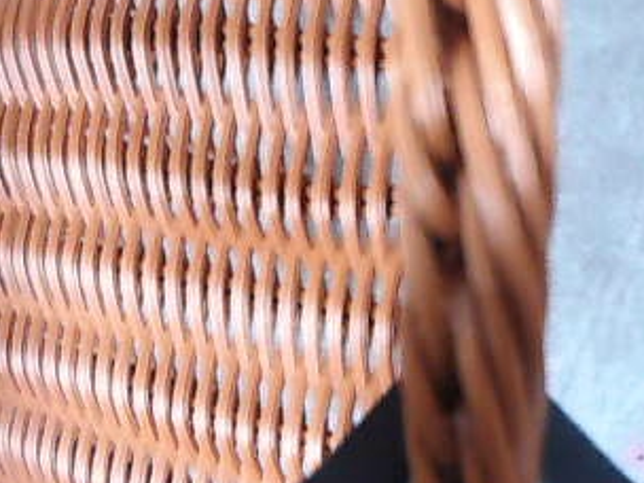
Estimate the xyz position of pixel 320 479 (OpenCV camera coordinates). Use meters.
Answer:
(0.000, 0.023, 0.096)

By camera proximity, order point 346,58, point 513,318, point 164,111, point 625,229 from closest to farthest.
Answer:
1. point 513,318
2. point 346,58
3. point 164,111
4. point 625,229

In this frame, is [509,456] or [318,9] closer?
[509,456]

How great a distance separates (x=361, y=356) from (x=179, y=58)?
0.245ft

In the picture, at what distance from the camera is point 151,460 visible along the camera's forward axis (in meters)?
0.225

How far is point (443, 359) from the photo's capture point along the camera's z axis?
9.0 cm

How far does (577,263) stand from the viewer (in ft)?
0.966

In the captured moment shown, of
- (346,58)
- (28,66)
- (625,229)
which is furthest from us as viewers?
(625,229)

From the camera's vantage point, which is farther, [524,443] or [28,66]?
[28,66]

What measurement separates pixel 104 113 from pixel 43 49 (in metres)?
0.024

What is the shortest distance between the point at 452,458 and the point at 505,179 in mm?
27

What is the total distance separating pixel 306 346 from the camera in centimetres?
19.8

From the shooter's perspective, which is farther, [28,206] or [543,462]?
[28,206]

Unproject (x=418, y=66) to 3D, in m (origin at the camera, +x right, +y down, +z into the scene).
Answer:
(0.009, -0.016, 0.087)

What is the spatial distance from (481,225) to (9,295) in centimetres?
18.6

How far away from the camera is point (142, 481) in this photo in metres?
0.227

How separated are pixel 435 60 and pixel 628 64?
21.3 centimetres

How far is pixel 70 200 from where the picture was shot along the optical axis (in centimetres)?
23.3

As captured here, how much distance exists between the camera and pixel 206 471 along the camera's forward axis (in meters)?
0.216

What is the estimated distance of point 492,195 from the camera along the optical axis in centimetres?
8.5

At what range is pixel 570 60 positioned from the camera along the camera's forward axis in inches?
11.30

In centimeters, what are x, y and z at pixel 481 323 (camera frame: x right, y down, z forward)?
(1.5, 0.8, 8.7)

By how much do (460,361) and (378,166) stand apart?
0.097m
